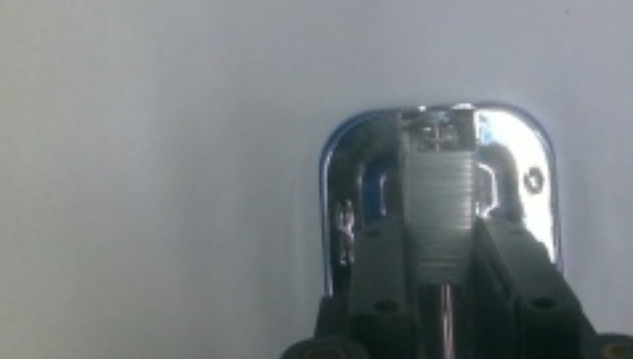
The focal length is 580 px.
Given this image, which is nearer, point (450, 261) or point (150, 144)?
point (450, 261)

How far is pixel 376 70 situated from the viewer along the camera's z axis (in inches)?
6.03

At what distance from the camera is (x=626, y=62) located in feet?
0.465

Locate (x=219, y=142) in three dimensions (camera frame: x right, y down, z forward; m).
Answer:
(-0.025, -0.010, 0.159)

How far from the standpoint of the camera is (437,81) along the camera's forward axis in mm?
150

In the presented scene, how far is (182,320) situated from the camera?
156 millimetres

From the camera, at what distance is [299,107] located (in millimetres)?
156

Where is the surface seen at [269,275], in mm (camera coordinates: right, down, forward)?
(-12, 25, 153)

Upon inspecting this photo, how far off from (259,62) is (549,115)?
3.03 inches

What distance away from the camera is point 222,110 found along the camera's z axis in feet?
0.524

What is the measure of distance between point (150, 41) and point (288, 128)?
45 millimetres

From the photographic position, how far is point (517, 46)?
147 mm

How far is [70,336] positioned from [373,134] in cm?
9.9

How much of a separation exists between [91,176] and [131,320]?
1.58 inches

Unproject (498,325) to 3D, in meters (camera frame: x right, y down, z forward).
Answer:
(0.026, 0.021, 0.078)

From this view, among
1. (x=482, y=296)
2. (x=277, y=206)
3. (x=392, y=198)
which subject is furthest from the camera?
(x=277, y=206)

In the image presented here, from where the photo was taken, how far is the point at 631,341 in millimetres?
67

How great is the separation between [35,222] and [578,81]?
0.149 metres

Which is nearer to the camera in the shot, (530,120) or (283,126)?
(530,120)

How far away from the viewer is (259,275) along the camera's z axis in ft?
0.504

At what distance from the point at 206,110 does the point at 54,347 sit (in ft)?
0.250

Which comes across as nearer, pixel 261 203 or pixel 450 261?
pixel 450 261

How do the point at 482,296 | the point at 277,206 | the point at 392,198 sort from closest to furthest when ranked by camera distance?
1. the point at 482,296
2. the point at 392,198
3. the point at 277,206
